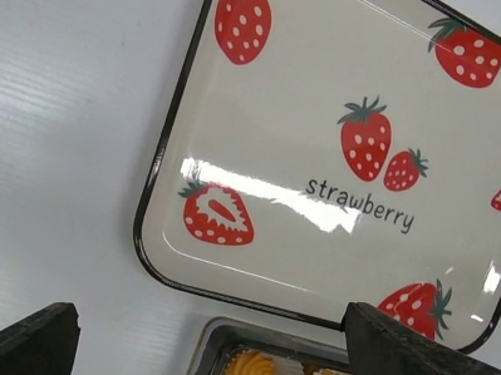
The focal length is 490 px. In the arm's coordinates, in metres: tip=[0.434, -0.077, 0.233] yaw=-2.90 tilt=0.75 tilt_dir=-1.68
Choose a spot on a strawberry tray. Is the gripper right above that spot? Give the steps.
Strawberry tray: pixel (360, 144)
Going straight down, the gripper lands at: (131, 228)
Gap right in the picture ~ 0.184 m
Gap up in the picture ~ 0.057 m
Picture right, in the arm's axes = (cos(yaw), sin(yaw)) = (cos(-2.90), sin(-2.90)) = (-0.971, -0.239)
Picture up, in the arm's axes = (-sin(yaw), cos(yaw)) = (0.239, -0.971)
Move = gap right * picture right + gap up * picture up = 0.184 * (-0.971, -0.239) + 0.057 * (0.239, -0.971) = (-0.165, -0.099) m
Target = tip + move = (0.434, -0.077) + (-0.165, -0.099) = (0.269, -0.176) m
Length of the move = sqrt((-0.165)**2 + (-0.099)**2) = 0.192 m
Lined up (within 0.02 m)? 0.192 >= 0.02, so no
